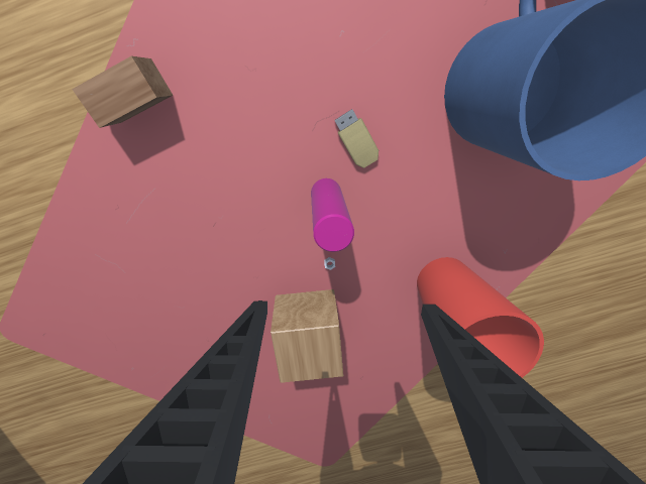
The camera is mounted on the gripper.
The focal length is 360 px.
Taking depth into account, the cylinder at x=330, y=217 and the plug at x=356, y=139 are 92 mm apart.
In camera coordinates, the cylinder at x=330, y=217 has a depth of 218 mm.
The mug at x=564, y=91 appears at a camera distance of 267 mm.
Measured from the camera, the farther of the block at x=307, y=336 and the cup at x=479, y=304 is the block.
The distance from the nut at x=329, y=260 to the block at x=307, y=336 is 70 mm.
